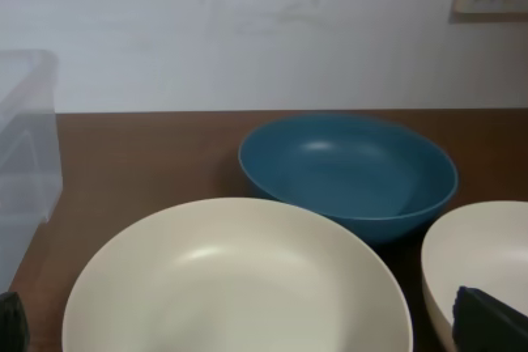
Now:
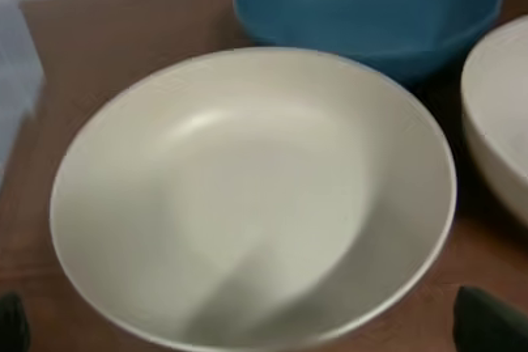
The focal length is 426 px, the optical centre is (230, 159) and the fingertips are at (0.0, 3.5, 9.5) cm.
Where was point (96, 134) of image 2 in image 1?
[111, 252]
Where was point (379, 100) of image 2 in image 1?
[354, 256]
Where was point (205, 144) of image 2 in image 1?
[203, 274]
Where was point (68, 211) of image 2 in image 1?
[80, 318]
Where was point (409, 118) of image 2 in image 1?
[378, 275]
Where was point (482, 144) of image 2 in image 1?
[433, 305]
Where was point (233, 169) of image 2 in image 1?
[225, 300]
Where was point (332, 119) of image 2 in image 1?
[315, 268]
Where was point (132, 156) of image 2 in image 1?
[139, 275]
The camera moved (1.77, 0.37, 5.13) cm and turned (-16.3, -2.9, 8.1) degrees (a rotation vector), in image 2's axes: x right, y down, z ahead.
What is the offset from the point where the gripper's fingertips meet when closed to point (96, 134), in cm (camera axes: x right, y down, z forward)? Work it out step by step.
In image 1: (111, 252)
Lens distortion: small
Without the rotation = (111, 252) rotated by (16.3, 2.9, -8.1) degrees = (142, 143)
Disparity in x = 142 − 96 = 46 px
Pixels from centre = 142 − 230 = -88 px
Depth = (focal length × move right − pixels from centre × move ahead) / disparity = (426 × 1.77 − (-88) × 5.13) / 46 = (754.02 − (-451.44)) / 46 = 1205.46 / 46 = 26.2 cm
Right of the camera = (x − centre x) × depth / focal length = (96 − 230) × 26.2 / 426 = -8.2 cm
Down from the camera = (y − centre y) × depth / focal length = (134 − 159) × 26.2 / 426 = -1.5 cm
From the fingertips = (right, down, depth) − fingertips = (-8.2, -1.5, 26.2) − (0.0, 3.5, 9.5) = (-8.2, -5.0, 16.7) cm
Between the fingers? no
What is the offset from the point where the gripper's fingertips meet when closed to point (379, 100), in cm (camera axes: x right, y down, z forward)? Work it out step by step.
In image 1: (354, 256)
Lens distortion: small, but the shift is too small to rely on once the turn is undone
Depth by eye ≈ 25.0 cm
Right of the camera = (x − centre x) × depth / focal length = (379 − 230) × 25.0 / 426 = 8.7 cm
Down from the camera = (y − centre y) × depth / focal length = (100 − 159) × 25.0 / 426 = -3.5 cm
From the fingertips = (right, down, depth) − fingertips = (8.7, -3.5, 25.0) − (0.0, 3.5, 9.5) = (8.7, -7.0, 15.5) cm
Between the fingers? no
